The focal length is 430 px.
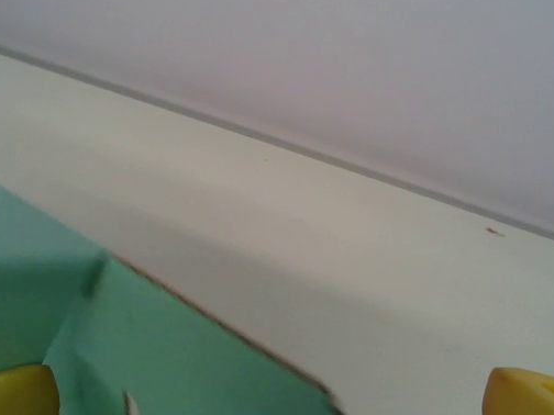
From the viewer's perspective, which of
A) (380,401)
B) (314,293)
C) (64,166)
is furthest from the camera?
(64,166)

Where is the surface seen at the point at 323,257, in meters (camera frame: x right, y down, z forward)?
(0.044, 0.047, 0.405)

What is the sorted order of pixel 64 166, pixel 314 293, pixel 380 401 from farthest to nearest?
1. pixel 64 166
2. pixel 314 293
3. pixel 380 401

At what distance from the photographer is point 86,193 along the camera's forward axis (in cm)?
42.1

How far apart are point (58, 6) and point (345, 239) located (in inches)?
19.05

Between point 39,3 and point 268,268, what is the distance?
19.28 inches

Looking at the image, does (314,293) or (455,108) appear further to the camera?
(455,108)

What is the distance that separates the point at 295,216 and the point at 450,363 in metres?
0.20

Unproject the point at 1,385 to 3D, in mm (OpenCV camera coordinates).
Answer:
(-51, 33, 77)

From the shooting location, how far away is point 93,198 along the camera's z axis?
1.373 ft

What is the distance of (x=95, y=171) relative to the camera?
1.466 feet

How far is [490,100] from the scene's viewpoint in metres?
0.45

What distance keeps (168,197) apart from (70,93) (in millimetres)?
239

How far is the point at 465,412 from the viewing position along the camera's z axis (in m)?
0.31

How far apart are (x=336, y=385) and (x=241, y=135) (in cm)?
33.0

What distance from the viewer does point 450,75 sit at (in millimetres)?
450

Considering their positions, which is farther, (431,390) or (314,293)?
(314,293)

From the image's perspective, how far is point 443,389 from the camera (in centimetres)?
32.2

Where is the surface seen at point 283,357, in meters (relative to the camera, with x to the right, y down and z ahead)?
(0.005, 0.113, 0.321)

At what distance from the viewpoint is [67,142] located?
47.8 cm

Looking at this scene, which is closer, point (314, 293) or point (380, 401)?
point (380, 401)

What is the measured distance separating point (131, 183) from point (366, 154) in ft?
0.94

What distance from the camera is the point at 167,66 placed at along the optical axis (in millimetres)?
567
